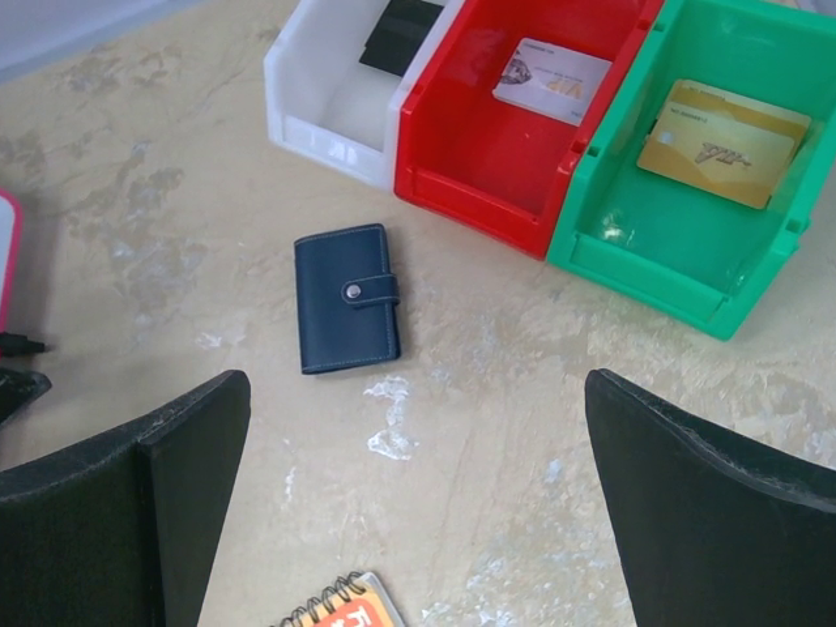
Would turning the camera left reduce the error in centring the green bin seen at column 690, row 251?
no

To line up the gripper with the wallet, which way, left or right, should the gripper be moved in the camera's view?
left

